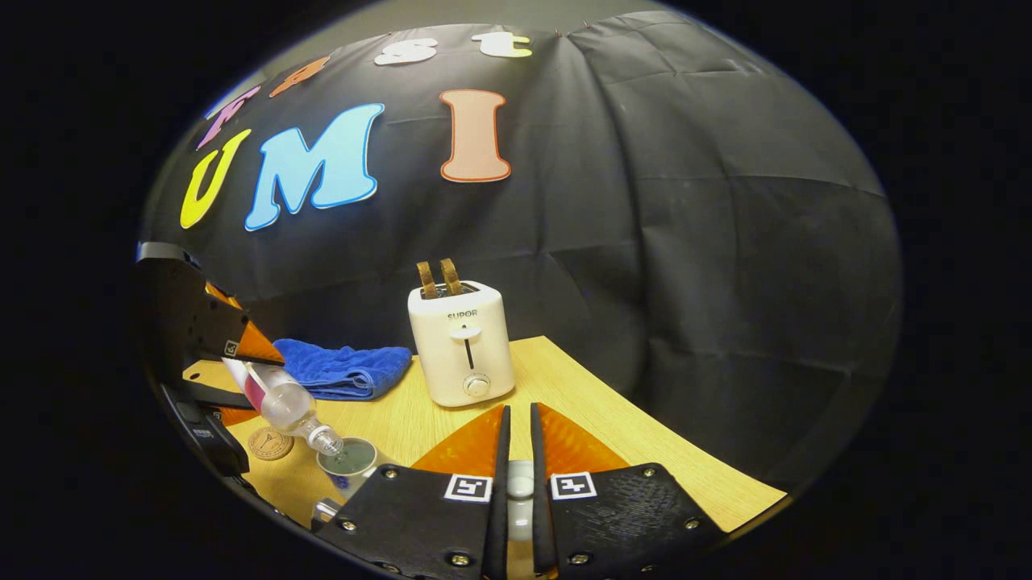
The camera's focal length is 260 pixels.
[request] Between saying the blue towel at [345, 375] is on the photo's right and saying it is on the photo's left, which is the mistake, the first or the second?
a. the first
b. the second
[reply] a
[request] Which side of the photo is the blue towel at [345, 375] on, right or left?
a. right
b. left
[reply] b
